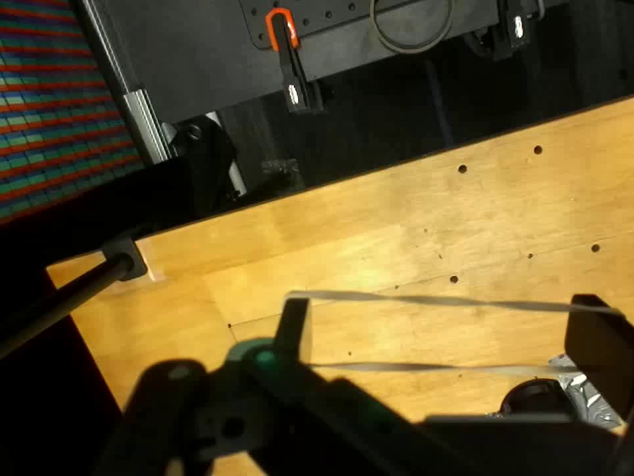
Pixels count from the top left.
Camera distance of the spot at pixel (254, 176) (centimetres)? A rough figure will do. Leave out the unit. 141
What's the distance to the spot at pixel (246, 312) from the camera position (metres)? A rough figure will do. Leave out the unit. 0.65
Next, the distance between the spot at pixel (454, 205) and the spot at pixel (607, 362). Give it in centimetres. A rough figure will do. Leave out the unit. 42
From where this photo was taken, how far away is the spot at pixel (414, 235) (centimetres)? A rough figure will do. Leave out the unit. 56
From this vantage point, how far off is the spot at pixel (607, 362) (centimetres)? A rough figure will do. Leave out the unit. 13
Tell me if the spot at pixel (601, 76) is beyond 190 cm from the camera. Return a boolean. False
